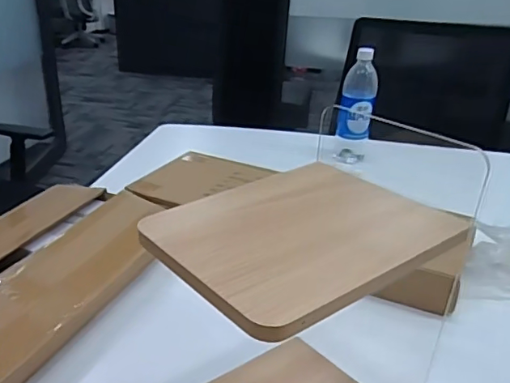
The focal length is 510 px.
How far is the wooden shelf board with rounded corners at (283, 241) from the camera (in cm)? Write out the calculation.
Edges: (138, 224), (467, 232)
Actual size ≈ 23.9 cm
Size in the image = √((467 − 138)² + (232 − 224)²) = 329 px
Distance from the camera = focal length × actual size ÷ size in the image = 510 × 23.9 ÷ 329 = 37.0 cm
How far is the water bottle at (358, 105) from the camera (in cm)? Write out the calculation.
Edges: (369, 47), (346, 163)
Actual size ≈ 25.5 cm
Size in the image = √((369 − 346)² + (163 − 47)²) = 118 px
Distance from the camera = focal length × actual size ÷ size in the image = 510 × 25.5 ÷ 118 = 110.2 cm
